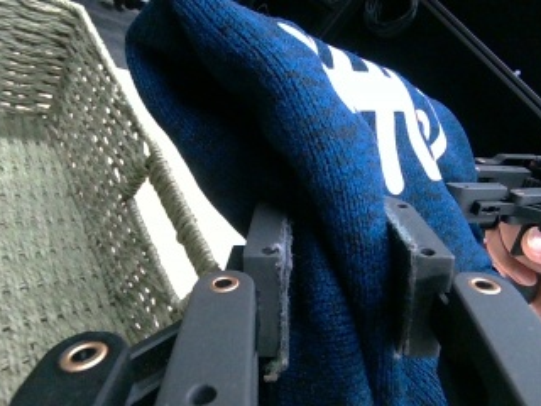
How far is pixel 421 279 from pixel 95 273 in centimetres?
26.9

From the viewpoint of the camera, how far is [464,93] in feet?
4.702

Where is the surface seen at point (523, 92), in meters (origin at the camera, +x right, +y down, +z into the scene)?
(0.958, -0.420, 1.310)

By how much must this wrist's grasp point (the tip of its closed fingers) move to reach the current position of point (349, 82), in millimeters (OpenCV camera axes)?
(12, -55, 29)

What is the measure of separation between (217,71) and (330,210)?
1.70 inches

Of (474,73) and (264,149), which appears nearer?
(264,149)

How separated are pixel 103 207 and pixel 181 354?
25.7 centimetres

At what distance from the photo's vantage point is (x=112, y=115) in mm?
267

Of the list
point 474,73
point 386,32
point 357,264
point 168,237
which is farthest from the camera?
point 386,32

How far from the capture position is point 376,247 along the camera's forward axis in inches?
3.26

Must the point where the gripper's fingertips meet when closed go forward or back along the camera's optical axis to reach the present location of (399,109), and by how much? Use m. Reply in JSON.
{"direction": "forward", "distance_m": 0.050}

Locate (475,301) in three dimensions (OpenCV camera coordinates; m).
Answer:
(0.036, 0.017, 0.061)

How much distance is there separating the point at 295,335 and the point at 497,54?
1.656 m

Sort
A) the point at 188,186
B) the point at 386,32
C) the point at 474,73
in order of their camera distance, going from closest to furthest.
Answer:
1. the point at 188,186
2. the point at 474,73
3. the point at 386,32

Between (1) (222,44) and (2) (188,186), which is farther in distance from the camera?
(2) (188,186)

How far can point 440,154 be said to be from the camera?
0.213 meters

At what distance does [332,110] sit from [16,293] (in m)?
0.252

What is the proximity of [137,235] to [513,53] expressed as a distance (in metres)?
1.589

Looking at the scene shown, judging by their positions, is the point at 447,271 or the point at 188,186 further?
the point at 188,186

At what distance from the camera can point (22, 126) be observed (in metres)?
0.331

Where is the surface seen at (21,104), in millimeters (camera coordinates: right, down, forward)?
(-212, -85, 329)

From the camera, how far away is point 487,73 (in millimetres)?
1373

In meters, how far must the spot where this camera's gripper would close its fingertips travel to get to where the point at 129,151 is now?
0.185

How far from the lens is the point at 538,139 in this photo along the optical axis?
1.297 metres

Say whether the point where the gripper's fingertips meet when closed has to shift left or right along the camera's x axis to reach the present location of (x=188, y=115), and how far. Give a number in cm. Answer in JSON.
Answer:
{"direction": "left", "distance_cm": 4.1}

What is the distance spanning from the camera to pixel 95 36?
0.278 meters

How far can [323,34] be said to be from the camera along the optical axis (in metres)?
1.624
